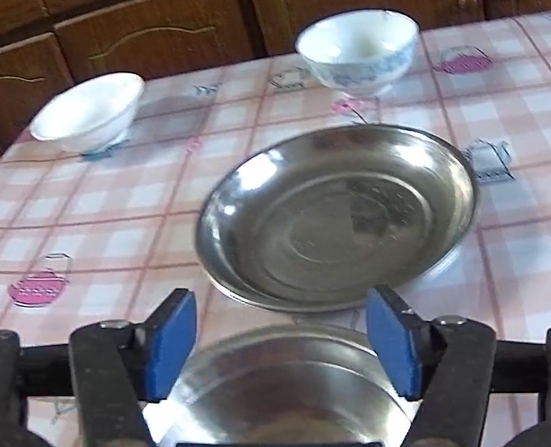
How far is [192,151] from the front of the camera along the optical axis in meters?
0.569

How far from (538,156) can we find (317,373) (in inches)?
10.87

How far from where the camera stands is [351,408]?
0.280m

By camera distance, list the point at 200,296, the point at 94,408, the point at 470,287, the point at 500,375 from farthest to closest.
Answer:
the point at 200,296
the point at 470,287
the point at 500,375
the point at 94,408

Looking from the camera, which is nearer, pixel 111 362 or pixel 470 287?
pixel 111 362

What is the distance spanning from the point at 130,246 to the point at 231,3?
0.537m

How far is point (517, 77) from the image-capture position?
0.515 metres

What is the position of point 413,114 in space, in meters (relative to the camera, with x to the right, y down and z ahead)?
(0.140, -0.109, 0.516)

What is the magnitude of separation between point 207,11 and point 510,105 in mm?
566

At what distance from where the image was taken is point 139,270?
17.44 inches

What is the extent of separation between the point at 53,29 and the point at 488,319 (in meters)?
0.922

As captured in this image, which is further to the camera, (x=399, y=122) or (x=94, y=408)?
(x=399, y=122)

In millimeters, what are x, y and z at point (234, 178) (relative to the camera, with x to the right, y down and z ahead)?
(-36, -39, 454)

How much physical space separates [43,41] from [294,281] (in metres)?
0.811

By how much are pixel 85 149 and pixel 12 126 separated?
59.3 centimetres

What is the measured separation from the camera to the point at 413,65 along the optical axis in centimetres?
59.1

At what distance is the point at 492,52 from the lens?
0.568m

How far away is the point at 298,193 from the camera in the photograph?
454 mm

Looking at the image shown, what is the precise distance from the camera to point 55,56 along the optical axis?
93.3 centimetres

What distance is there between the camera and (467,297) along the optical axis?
1.087 ft

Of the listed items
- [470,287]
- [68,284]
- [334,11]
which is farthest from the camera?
[334,11]

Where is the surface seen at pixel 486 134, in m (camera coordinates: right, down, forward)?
(0.196, -0.080, 0.458)

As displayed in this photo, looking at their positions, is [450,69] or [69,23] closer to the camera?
[450,69]
